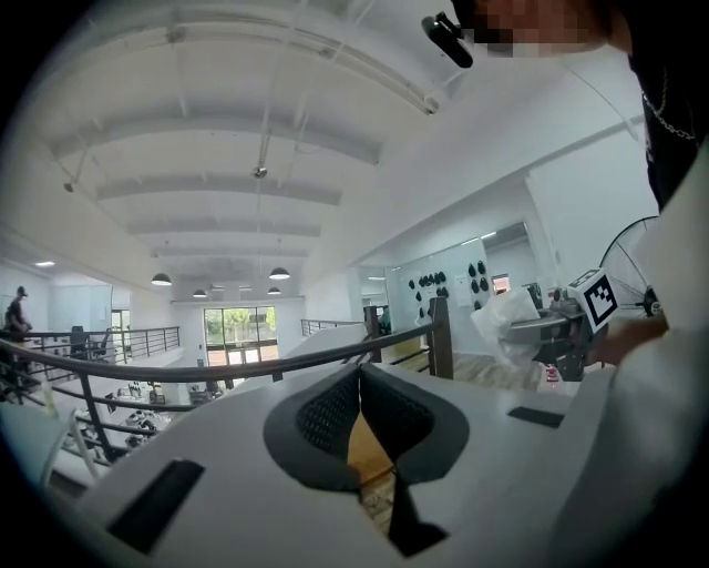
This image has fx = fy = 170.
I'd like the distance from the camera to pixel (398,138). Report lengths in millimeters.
Its depth is about 1915 millimeters.
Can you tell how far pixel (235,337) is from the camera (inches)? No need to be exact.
226 inches.
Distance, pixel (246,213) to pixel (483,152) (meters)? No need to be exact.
Estimated: 4.41 meters.
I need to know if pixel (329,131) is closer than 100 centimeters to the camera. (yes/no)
no
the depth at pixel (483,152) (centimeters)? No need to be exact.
It's about 108 centimeters away.
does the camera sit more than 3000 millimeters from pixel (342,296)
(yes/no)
yes
